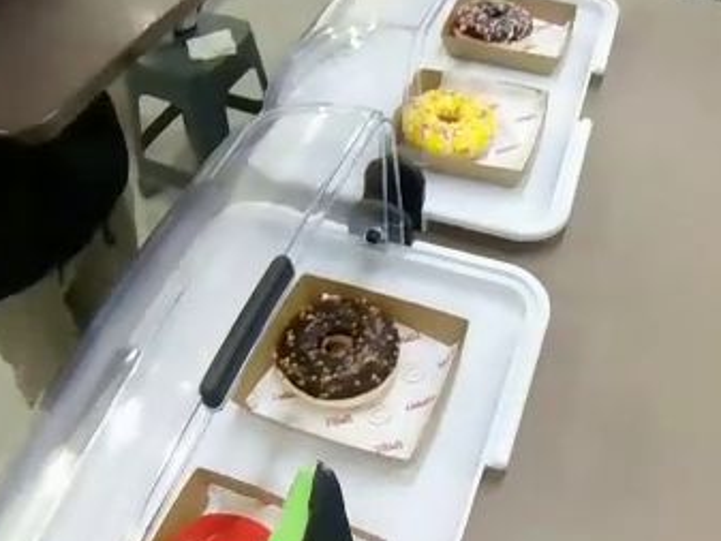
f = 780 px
Q: what depth is the point at (431, 473) at
Use millimeters. A rough figure will do. Just the number.
A: 536
Q: Find the depth of the point at (441, 424). Use millimeters. A rough figure will do. Just the number.
A: 563
Q: I'd like the distance from the camera to the point at (422, 527). Use millimeters. A rough figure will do. Just the number.
A: 511
Q: What depth would a depth sensor at the camera report for the point at (133, 110)? Use millimeters. A rough figure will do. Just the number.
A: 1913
Q: how far the point at (133, 110) from the point at (418, 146)
Use millimeters. A rough figure will do. Just the number.
A: 1381
Q: distance from camera to the point at (364, 505)? Use millimeters. A rough figure will do. Just the number.
A: 524
